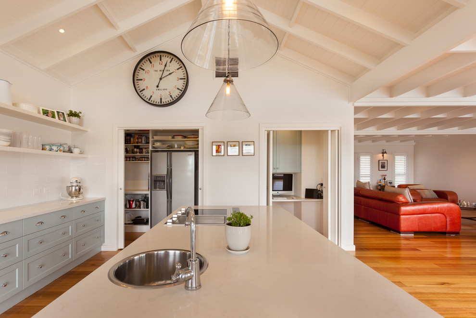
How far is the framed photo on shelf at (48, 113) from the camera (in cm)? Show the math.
Edge pixels: (39, 110), (56, 114)
True span ~ 21.3 cm
Span in the image = sqrt((56 - 39)**2 + (114 - 110)**2) = 17 px
Focal length ~ 260 px
Distance = focal length * true span / span in the image = 260 * 21.3 / 17 = 325.8 cm
